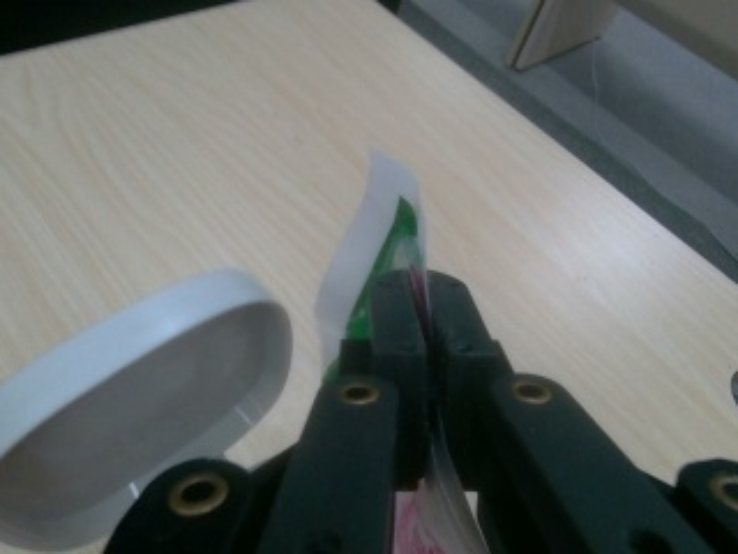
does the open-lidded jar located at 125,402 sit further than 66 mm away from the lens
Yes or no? yes
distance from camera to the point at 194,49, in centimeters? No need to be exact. 43 cm or so.
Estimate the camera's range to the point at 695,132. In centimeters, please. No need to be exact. 162 cm from the camera.
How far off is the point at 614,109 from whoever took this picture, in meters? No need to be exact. That's 1.60 m.
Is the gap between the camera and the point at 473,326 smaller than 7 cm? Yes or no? no
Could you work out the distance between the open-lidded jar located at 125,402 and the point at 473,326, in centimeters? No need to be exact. My estimate is 8 cm.
